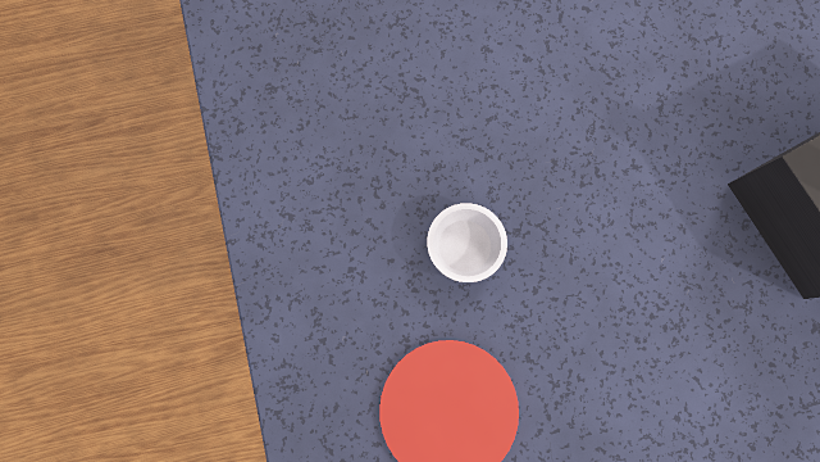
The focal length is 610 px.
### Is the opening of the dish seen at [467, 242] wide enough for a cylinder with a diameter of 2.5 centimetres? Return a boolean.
true

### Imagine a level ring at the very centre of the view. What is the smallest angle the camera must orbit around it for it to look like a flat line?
79°

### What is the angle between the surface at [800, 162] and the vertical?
90°

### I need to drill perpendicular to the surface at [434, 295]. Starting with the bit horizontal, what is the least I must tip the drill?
90°

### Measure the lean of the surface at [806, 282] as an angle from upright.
0°

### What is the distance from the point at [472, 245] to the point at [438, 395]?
11.5 centimetres

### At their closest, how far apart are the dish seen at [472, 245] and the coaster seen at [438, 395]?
4.5 centimetres

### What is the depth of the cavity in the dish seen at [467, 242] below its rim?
1.6 centimetres

